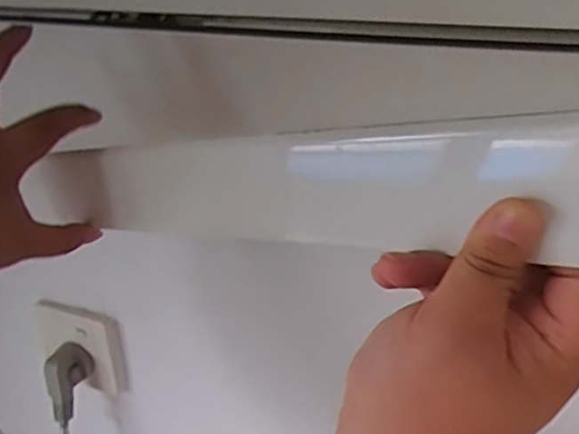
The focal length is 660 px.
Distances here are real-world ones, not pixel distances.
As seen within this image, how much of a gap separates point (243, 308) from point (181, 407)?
0.601 ft

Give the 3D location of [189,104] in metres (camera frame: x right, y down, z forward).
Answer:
(-0.067, -0.075, 0.441)

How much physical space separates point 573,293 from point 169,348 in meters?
0.546

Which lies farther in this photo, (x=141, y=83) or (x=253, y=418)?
(x=253, y=418)

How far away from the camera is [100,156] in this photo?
41.0 centimetres

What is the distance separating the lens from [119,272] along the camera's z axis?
0.581 m

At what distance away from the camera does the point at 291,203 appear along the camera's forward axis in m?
0.553

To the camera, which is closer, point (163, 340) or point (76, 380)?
point (76, 380)

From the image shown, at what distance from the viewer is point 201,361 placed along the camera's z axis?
0.728m

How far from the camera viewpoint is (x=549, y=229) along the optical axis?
0.723 ft

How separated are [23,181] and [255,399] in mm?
487

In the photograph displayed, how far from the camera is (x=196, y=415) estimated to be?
0.784m

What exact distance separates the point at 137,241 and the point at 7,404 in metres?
0.314

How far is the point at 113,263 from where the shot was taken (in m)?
0.565

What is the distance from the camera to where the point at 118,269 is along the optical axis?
0.575 metres

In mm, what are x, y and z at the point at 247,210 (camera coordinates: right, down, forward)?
(-34, -5, 534)

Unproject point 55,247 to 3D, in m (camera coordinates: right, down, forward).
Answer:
(-0.146, 0.019, 0.411)

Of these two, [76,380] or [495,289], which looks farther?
[76,380]

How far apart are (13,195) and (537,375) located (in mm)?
313

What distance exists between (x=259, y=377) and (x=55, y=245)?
0.410m

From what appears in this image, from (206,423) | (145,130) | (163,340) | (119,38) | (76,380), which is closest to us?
(119,38)

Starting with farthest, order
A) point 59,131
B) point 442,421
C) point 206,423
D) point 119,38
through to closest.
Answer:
point 206,423
point 59,131
point 119,38
point 442,421

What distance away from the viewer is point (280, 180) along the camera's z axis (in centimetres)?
51.2
